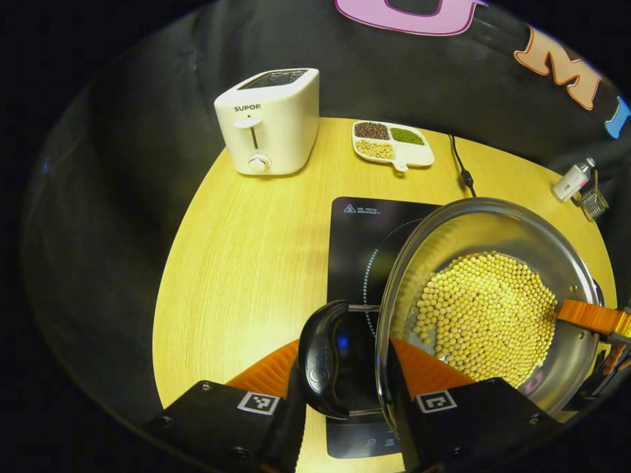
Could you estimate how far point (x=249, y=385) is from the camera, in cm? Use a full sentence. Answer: Relative to the camera, point (x=249, y=385) sits at a depth of 7.8 cm.
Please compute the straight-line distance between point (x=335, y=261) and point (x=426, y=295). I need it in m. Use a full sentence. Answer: The direct distance between point (x=335, y=261) and point (x=426, y=295) works out to 0.094 m.
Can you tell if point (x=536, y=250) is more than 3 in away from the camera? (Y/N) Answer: Y
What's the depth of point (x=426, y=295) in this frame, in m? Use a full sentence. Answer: Point (x=426, y=295) lies at roughly 0.177 m from the camera.
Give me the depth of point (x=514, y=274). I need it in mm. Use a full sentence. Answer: Point (x=514, y=274) lies at roughly 172 mm from the camera.
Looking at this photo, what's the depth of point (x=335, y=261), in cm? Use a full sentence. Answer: Looking through the camera, point (x=335, y=261) is about 20.5 cm away.
